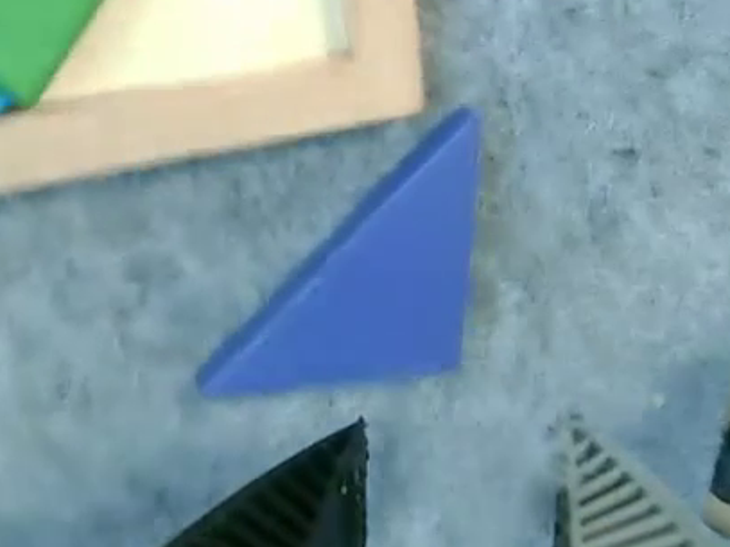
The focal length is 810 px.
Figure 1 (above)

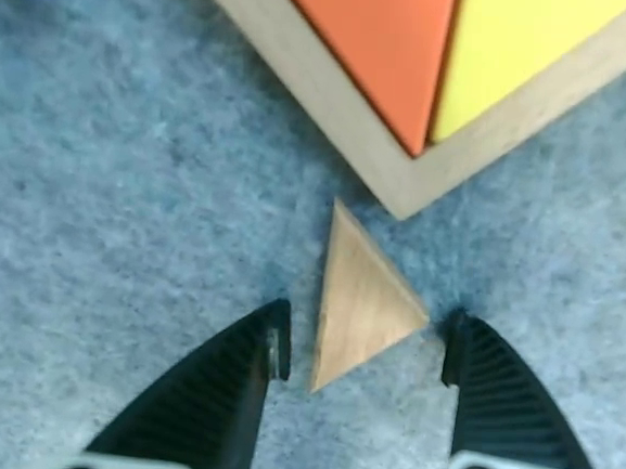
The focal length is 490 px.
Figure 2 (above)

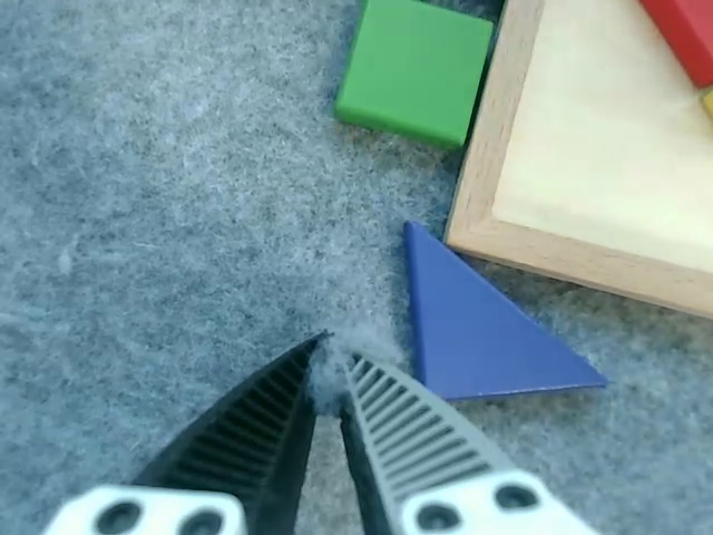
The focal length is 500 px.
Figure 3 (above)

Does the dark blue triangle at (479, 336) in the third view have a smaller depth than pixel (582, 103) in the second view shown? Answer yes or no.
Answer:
no
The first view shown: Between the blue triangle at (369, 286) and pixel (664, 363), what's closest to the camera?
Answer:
the blue triangle at (369, 286)
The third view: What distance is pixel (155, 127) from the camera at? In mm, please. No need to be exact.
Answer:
138 millimetres
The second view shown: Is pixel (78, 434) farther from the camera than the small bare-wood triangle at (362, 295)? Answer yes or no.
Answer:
yes
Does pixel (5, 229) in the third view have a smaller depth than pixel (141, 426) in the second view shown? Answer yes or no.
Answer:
no
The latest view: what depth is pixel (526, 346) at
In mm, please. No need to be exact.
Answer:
124 millimetres
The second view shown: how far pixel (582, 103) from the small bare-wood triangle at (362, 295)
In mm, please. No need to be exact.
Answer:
58 millimetres
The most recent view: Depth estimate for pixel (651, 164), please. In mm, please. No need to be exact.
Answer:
138 millimetres
